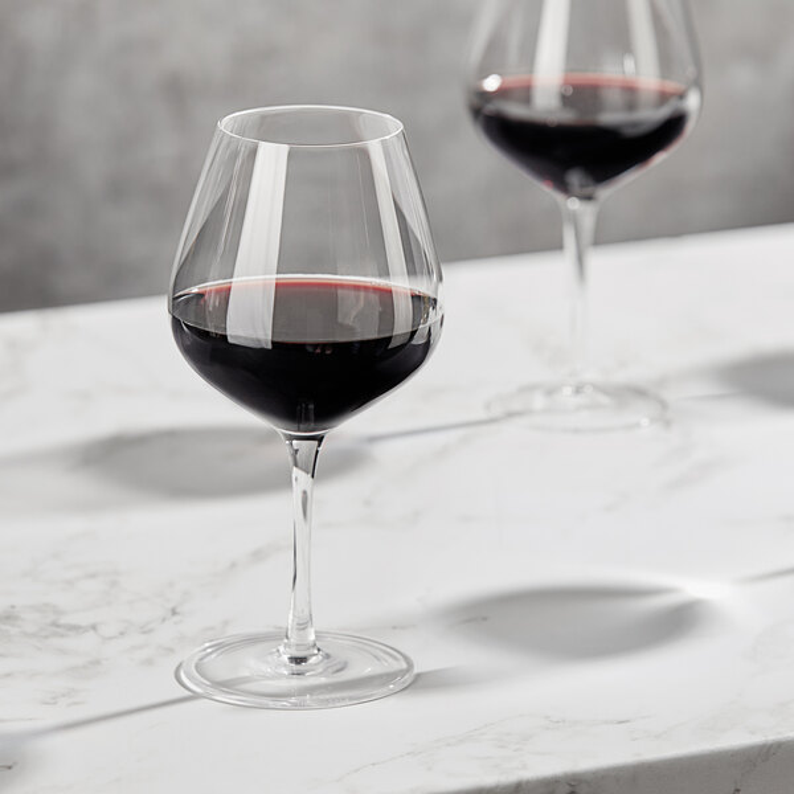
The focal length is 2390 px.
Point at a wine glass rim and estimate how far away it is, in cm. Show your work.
Pixel: (310, 107)
Edge pixels: (217, 123), (404, 127)
Apparent span = √((404 − 217)² + (127 − 123)²) = 187 px
Actual span ≈ 7.0 cm
Distance = focal length × actual span ÷ apparent span = 2390 × 7.0 ÷ 187 = 89.5 cm
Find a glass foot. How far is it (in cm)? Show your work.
Pixel: (290, 682)
Edge pixels: (176, 671), (412, 671)
Apparent span = 412 − 176 = 236 px
Actual span ≈ 9.2 cm
Distance = focal length × actual span ÷ apparent span = 2390 × 9.2 ÷ 236 = 93.2 cm
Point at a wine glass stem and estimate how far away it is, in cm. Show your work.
Pixel: (302, 552)
Edge pixels: (299, 663), (305, 438)
Apparent span = √((305 − 299)² + (663 − 438)²) = 225 px
Actual span ≈ 8.8 cm
Distance = focal length × actual span ÷ apparent span = 2390 × 8.8 ÷ 225 = 93.5 cm
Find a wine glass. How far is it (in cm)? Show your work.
Pixel: (302, 344)
Edge pixels: (291, 704), (312, 106)
Apparent span = √((312 − 291)² + (704 − 106)²) = 598 px
Actual span ≈ 22.2 cm
Distance = focal length × actual span ÷ apparent span = 2390 × 22.2 ÷ 598 = 88.7 cm
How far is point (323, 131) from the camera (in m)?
0.90
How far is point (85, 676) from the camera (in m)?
0.93
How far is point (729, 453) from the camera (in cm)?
116.9
